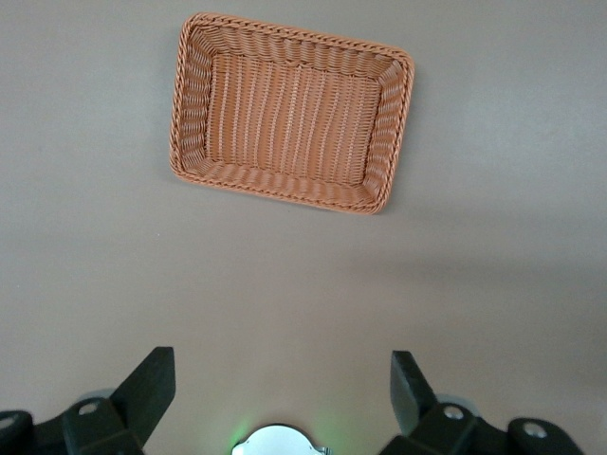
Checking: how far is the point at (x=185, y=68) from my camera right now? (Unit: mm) 535
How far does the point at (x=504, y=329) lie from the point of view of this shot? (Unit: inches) 26.1
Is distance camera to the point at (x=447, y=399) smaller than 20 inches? nope
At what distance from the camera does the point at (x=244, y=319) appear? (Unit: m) 0.677
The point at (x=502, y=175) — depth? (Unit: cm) 60.7
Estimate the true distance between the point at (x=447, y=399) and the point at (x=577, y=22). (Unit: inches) 26.3
